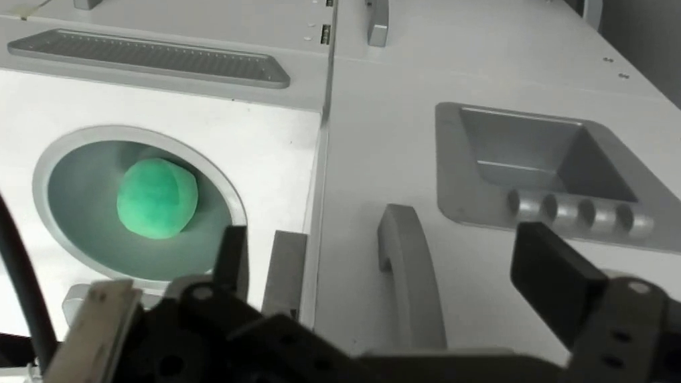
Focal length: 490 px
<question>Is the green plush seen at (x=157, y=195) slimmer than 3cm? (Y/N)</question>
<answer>N.</answer>
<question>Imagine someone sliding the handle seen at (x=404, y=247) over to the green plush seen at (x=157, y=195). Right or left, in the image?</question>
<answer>Left.</answer>
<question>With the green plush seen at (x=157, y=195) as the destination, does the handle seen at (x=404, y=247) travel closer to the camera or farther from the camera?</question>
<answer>Farther.</answer>
